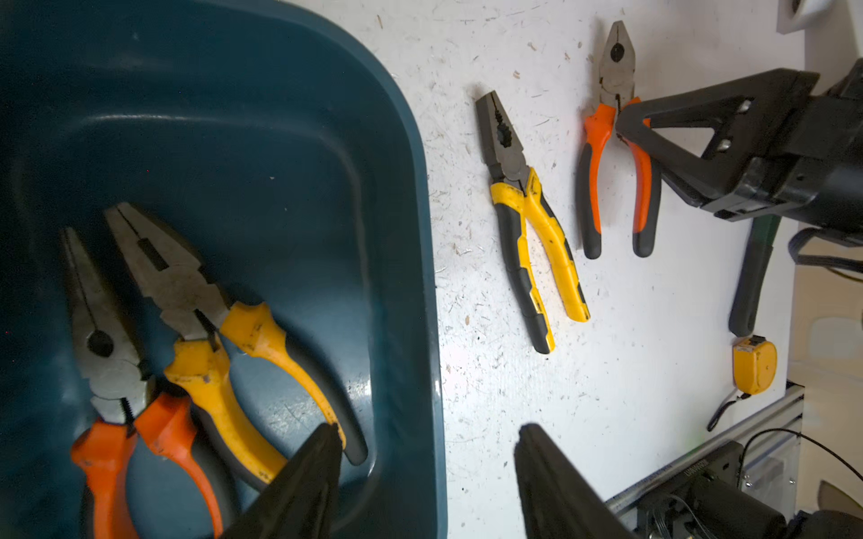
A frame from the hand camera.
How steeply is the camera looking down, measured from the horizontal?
66 degrees
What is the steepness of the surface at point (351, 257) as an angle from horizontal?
2 degrees
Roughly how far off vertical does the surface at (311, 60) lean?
5 degrees
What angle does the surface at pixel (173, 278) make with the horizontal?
0 degrees
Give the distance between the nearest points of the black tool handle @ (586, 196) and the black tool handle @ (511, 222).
6.1 cm
